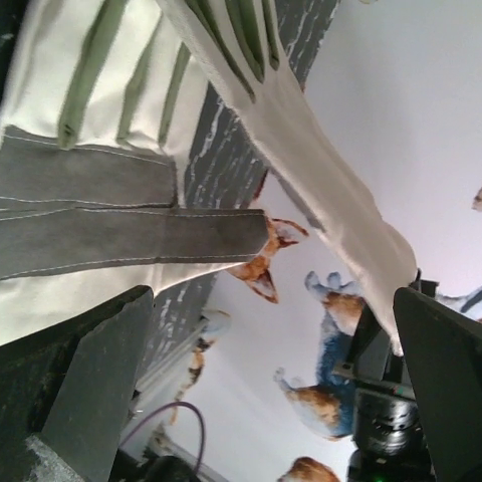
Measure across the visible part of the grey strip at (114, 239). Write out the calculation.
True size ≈ 3.6 cm
Edge pixels: (112, 209), (117, 266)
Apparent size = √((117 − 112)² + (266 − 209)²) = 57 px
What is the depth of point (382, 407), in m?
0.318
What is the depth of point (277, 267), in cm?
66.8
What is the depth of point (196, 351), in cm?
75.5
